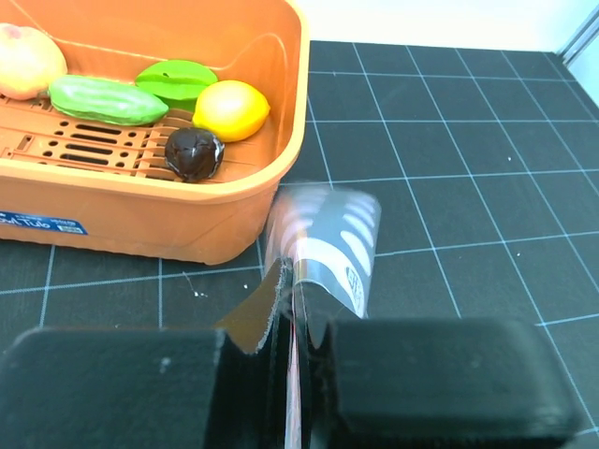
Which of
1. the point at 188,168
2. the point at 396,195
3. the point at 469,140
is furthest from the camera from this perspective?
the point at 469,140

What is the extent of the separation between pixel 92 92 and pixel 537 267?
1.874 feet

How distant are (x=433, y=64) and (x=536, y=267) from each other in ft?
1.306

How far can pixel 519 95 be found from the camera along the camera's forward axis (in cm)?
65.1

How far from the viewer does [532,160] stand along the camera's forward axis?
56.8cm

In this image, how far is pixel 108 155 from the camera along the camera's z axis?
413 millimetres

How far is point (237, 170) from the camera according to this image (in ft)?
1.406

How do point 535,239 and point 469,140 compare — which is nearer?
point 535,239

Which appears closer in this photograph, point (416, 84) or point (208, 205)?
point (208, 205)

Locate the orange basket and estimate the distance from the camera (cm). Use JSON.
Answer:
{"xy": [140, 215], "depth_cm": 27.5}

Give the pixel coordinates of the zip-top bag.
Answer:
(328, 238)

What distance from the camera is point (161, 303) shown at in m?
0.361

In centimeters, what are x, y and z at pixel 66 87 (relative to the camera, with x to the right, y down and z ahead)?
(-25.4, -15.1, 39.5)

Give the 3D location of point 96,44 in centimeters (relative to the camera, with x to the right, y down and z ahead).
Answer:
(-24.4, -21.8, 43.5)

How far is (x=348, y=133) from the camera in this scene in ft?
1.725

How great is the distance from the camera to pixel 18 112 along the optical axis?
41.7 centimetres

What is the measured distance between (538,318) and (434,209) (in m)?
0.176

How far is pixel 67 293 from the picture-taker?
35.0cm

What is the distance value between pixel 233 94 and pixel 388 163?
230 mm
